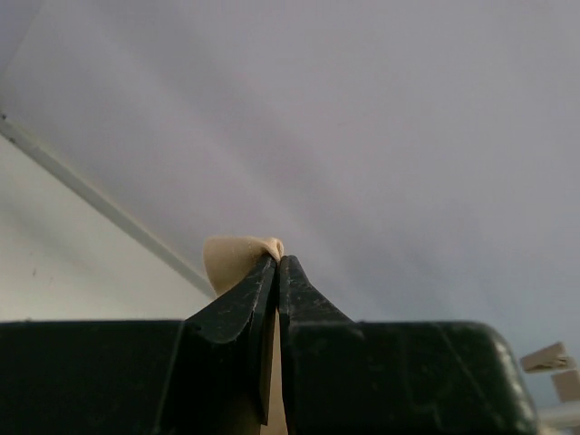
Prompt: How far from the camera would you say the surface at (x=480, y=146) is? Roughly is fine. Tell me briefly.
Response: About 18 inches.

Prompt: how far past the surface at (x=405, y=111) is the surface at (x=552, y=333), depth-wise
Roughly is fine. Tell me briefly.
Response: Around 7 inches deeper.

Prompt: Looking from the camera, how much further away is the surface at (x=335, y=178) than the surface at (x=60, y=348)? Roughly is fine. Tell me briefly.
Response: The surface at (x=335, y=178) is 19 inches farther back.

Prompt: What's the distance from my viewpoint to the surface at (x=319, y=71)? Roughly is fine. Tell me briefly.
Response: That's 17 inches.

